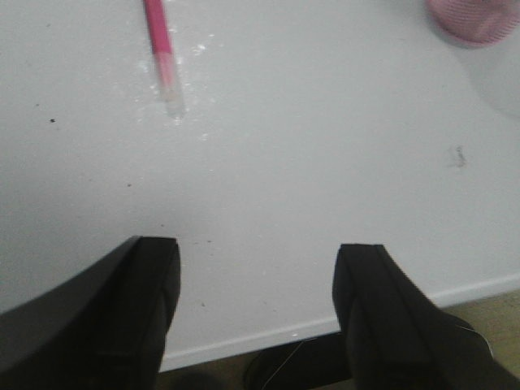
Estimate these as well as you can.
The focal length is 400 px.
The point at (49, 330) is 0.22 meters above the work surface.
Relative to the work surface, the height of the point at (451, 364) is 0.22 meters.
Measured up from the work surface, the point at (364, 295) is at 0.20 meters.
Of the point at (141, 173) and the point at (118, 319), the point at (141, 173) is lower.
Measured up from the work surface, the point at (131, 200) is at 0.00 meters.
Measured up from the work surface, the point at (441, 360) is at 0.22 meters.
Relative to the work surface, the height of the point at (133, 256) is 0.19 meters.
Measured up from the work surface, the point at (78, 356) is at 0.21 meters.
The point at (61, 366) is 0.22 meters above the work surface.
